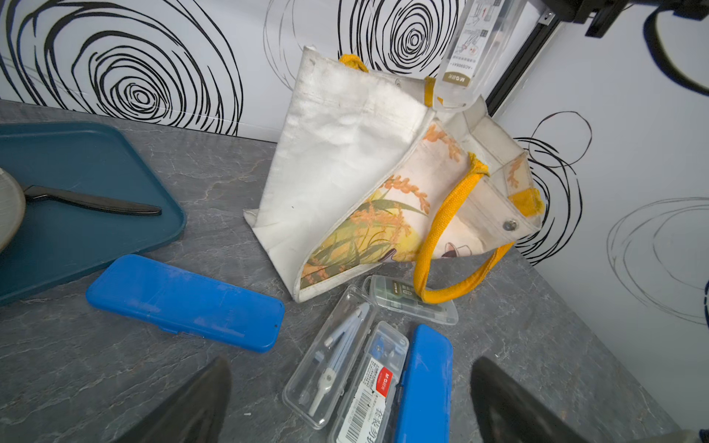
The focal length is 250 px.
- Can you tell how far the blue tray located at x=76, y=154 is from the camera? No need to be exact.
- Looks like 30 centimeters.
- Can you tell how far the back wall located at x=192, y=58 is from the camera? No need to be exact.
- Looks like 40 centimeters.
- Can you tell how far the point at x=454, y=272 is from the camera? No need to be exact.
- Looks like 44 centimeters.
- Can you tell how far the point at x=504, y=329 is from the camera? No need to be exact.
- Looks like 39 centimeters.
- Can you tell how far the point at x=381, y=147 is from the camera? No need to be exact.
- Looks like 24 centimeters.
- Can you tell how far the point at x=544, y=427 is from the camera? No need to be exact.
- Looks like 6 centimeters.
